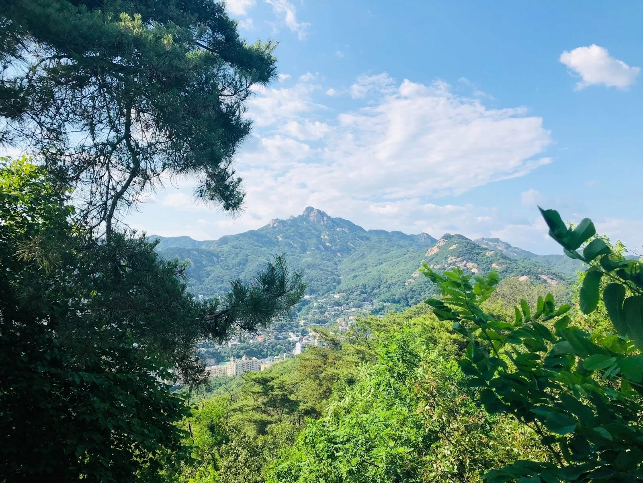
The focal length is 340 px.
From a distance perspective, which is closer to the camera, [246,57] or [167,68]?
[167,68]

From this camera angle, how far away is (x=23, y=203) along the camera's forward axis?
3854 millimetres

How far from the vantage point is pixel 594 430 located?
0.63 meters

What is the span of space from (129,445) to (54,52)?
4.24 m

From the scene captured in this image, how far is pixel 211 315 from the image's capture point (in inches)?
171

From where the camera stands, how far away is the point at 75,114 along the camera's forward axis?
390 centimetres

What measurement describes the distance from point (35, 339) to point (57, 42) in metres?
3.06

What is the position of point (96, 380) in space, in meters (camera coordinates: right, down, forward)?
(-2.24, 1.39, 3.40)

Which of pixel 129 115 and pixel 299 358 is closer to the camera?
pixel 129 115

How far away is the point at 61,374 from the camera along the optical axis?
3496 mm

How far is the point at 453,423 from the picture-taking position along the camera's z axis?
4.29 metres

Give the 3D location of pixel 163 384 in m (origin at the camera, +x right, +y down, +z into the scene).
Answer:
(-1.94, 1.75, 4.20)

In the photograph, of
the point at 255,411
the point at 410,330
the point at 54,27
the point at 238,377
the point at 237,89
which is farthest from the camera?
the point at 238,377

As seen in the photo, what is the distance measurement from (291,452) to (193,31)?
354 inches

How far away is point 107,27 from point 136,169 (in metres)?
1.51

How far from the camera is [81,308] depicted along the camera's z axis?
3514 mm

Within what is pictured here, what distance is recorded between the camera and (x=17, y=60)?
11.3 feet

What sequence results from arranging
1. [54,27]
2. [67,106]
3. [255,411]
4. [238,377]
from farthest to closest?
[238,377]
[255,411]
[67,106]
[54,27]

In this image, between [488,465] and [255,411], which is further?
[255,411]

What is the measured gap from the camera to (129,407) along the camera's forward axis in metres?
3.57

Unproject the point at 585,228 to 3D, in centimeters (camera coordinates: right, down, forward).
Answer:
(48, -2, 62)

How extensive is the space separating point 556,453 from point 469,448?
12.5 ft

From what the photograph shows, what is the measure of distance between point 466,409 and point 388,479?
155 centimetres
